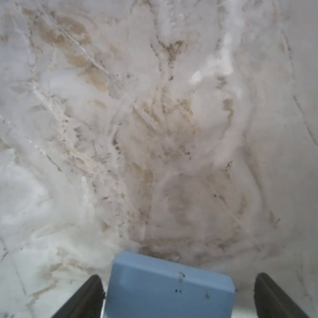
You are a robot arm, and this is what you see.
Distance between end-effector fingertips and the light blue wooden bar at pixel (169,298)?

1.0 centimeters.

